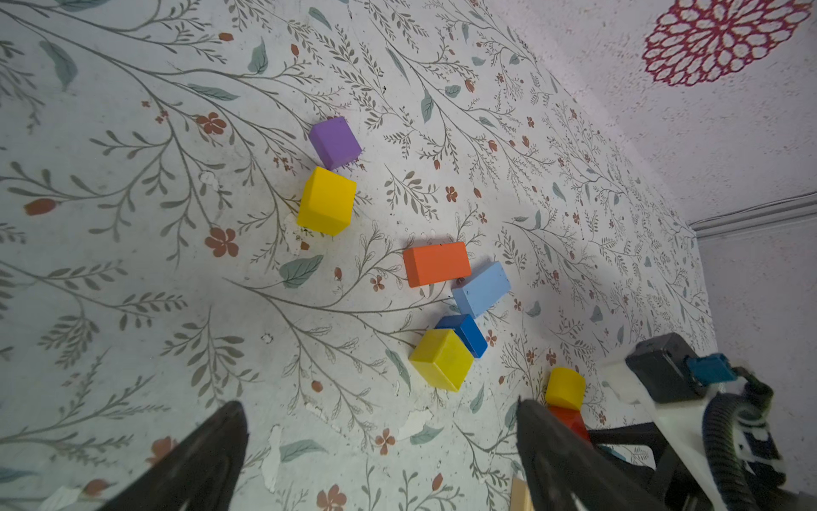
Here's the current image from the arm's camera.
Someone faces the lens and wants the yellow cube at x=327, y=201. Starting from the yellow cylinder at x=566, y=384, which way should they reach, their right or left? Answer: right
If a person looks straight into the lens, is the yellow cylinder at x=566, y=384 on their right side relative to the yellow cube at x=327, y=201? Answer: no
If the image is read out row by row starting from the top, is the yellow cube at x=327, y=201 reached after the blue cube at x=461, y=323? Answer: no
Trimming the image upward from its lower edge, which of the purple block at x=336, y=144 or the yellow cylinder at x=566, y=384 is the first to be trimmed off? Answer: the yellow cylinder
From the camera's view, to catch the blue cube at x=461, y=323 before it topples sideways into the purple block at x=336, y=144, put the support on its left or right side? Answer: left
